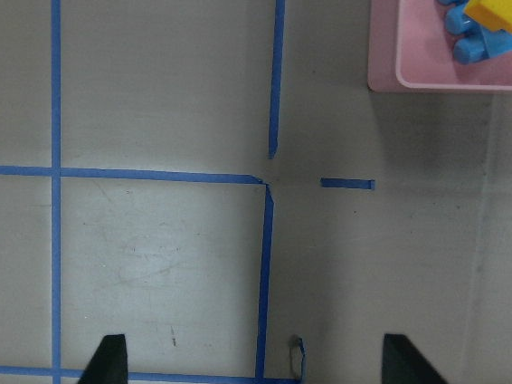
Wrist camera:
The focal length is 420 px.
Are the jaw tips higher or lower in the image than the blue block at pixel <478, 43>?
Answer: lower
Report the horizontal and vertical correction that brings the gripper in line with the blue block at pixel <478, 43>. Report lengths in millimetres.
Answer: 240 mm to the right, 173 mm up
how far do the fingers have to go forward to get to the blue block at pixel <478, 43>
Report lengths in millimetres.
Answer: 282 mm
